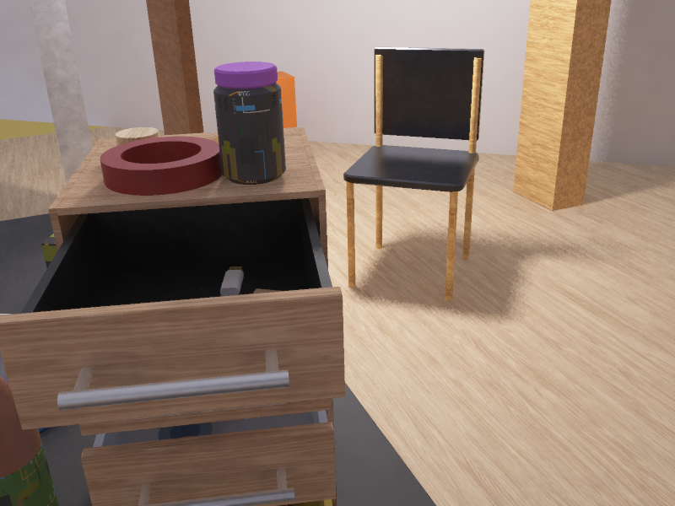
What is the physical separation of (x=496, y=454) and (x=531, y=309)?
2.602 feet

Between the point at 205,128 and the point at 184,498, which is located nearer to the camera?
the point at 184,498

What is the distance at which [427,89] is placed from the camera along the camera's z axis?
2578mm

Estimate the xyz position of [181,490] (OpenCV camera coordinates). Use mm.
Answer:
(-142, 217, 609)

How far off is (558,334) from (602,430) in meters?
0.490

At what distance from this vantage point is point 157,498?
0.609m

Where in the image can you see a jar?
[250,122]

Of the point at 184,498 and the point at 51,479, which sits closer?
the point at 184,498

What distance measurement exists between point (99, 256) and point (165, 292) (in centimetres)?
8.5

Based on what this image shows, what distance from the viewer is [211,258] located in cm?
67.0

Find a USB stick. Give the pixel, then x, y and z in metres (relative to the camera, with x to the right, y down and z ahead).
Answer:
(232,282), at (-0.098, 0.027, 0.620)

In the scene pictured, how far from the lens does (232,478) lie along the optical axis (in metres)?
0.611

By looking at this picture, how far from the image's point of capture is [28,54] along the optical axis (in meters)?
5.032

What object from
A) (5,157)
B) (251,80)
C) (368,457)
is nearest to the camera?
(251,80)

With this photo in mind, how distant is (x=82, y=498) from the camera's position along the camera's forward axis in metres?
0.783

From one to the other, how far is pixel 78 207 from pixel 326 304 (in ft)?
0.879

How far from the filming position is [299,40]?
168.50 inches

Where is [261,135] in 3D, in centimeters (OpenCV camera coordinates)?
(-6.8, -10.6, 59.8)

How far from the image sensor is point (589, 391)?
6.457 feet
